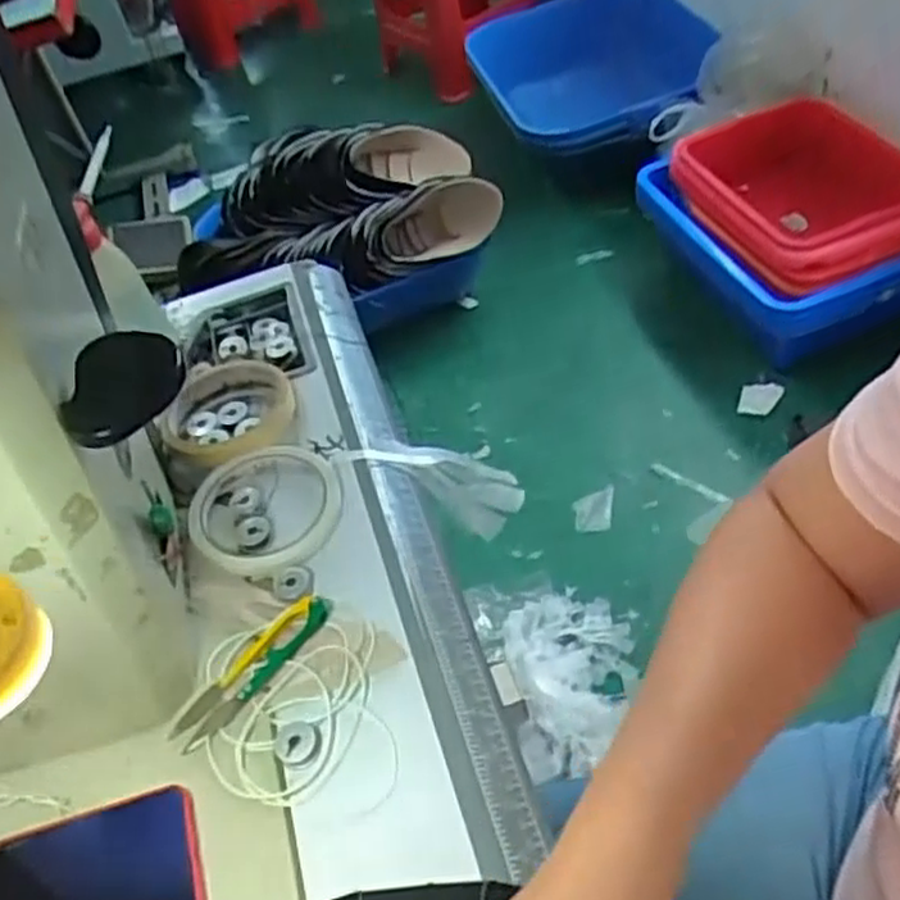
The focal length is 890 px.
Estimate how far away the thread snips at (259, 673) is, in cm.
48.2
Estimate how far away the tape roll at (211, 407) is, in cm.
62.1
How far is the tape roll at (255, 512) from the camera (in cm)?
55.9
